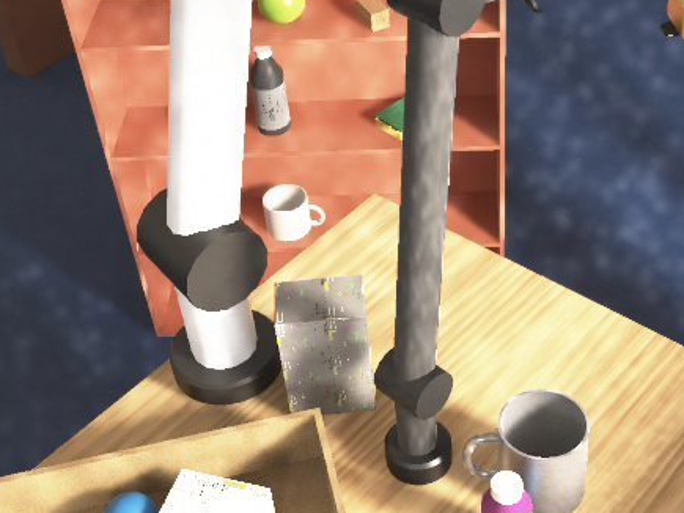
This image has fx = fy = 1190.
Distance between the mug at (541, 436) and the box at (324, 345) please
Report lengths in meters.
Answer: 0.25 meters.
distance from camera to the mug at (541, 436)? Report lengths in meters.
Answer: 1.27 meters.
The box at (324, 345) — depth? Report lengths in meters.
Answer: 1.28 meters.
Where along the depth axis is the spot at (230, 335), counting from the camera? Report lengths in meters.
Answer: 1.34 meters.
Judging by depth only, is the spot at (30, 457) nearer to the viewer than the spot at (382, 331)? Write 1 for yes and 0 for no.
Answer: 0
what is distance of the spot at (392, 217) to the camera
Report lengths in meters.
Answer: 1.60 meters.
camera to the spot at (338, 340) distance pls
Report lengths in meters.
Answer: 1.27 meters.
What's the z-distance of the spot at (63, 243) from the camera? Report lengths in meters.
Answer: 2.87 meters.
